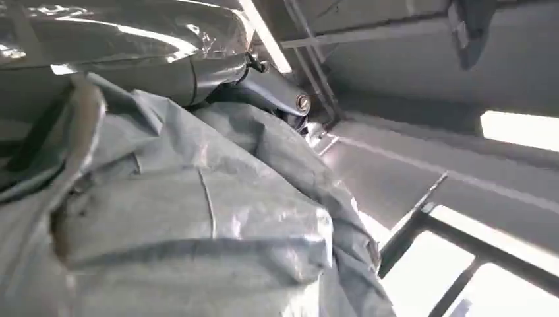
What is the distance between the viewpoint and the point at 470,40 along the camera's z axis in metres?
0.641
